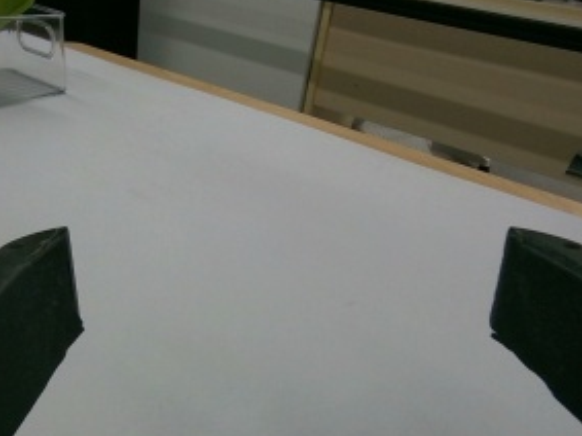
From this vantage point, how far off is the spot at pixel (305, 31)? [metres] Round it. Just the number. 1.44
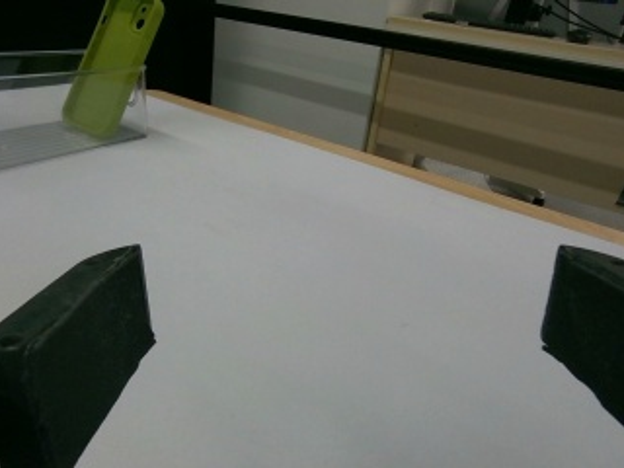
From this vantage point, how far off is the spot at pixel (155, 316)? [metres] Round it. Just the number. 0.22
